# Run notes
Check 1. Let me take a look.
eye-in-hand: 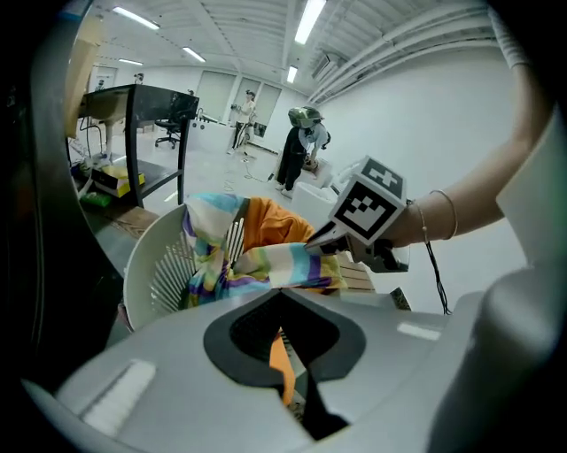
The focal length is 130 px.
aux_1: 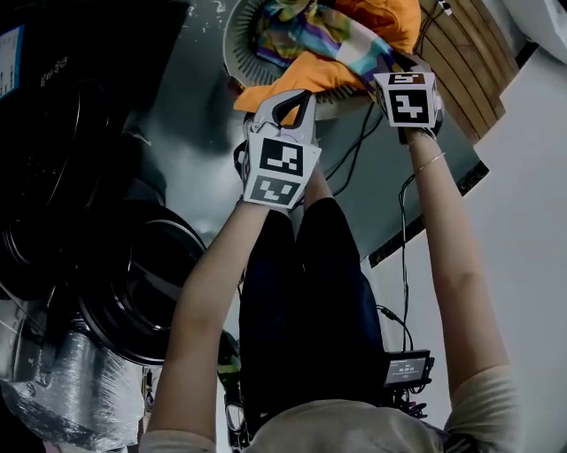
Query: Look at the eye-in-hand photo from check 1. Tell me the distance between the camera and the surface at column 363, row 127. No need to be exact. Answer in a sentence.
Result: The image puts the surface at column 363, row 127 at a depth of 1.6 m.
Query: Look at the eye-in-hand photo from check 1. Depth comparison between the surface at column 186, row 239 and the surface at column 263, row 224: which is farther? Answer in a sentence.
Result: Comparing the surface at column 186, row 239 with the surface at column 263, row 224, the object at greater depth is the surface at column 263, row 224.
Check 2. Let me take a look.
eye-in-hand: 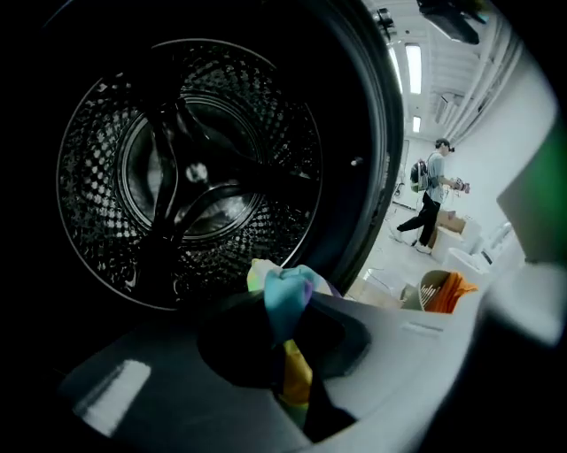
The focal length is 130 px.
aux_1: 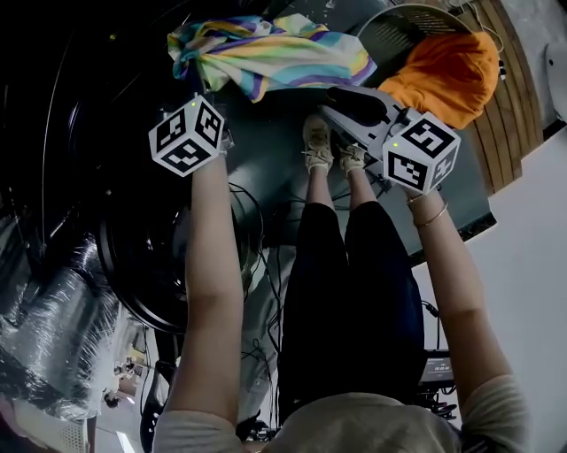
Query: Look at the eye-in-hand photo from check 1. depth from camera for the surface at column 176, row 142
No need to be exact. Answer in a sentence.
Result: The surface at column 176, row 142 has a depth from the camera of 2.1 m.
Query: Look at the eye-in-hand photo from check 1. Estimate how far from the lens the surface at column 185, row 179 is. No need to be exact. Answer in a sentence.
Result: The estimated depth of the surface at column 185, row 179 from the camera is 1.4 m.
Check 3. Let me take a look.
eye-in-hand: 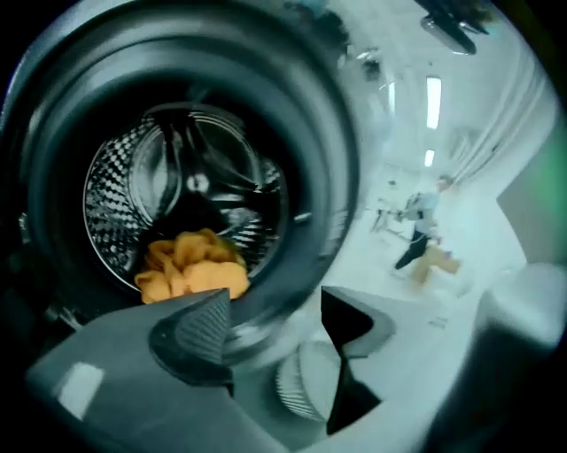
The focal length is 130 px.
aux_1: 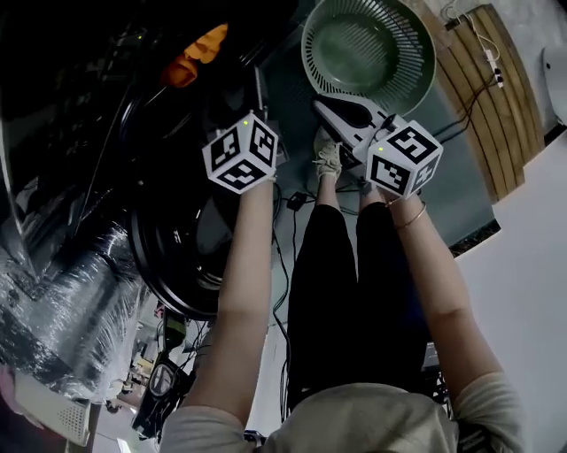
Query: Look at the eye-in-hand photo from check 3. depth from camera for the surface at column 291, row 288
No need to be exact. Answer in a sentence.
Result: The scene depth at the surface at column 291, row 288 is 0.2 m.
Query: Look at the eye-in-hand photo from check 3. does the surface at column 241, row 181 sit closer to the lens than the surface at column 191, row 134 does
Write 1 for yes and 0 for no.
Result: 0
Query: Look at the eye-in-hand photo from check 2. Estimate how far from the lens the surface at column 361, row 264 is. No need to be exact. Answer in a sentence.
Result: The distance from the camera to the surface at column 361, row 264 is 0.2 m.
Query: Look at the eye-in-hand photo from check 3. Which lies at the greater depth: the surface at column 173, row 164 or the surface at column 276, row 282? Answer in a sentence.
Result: Between the surface at column 173, row 164 and the surface at column 276, row 282, the more distant from the lens is the surface at column 173, row 164.
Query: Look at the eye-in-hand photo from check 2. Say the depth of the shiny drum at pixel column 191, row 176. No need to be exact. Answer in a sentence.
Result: Measured from the camera, the shiny drum at pixel column 191, row 176 is 0.4 m away.
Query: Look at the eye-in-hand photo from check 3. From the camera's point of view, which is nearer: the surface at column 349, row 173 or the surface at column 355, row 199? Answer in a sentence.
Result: Between the surface at column 349, row 173 and the surface at column 355, row 199, the one more in the foreground is the surface at column 349, row 173.
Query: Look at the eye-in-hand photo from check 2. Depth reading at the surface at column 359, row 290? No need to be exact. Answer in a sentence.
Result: In camera coordinates, the surface at column 359, row 290 has a depth of 0.6 m.
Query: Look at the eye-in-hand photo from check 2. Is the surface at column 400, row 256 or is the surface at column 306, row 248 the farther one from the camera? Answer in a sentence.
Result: Looking at the surface at column 400, row 256 and the surface at column 306, row 248, the one further back is the surface at column 400, row 256.
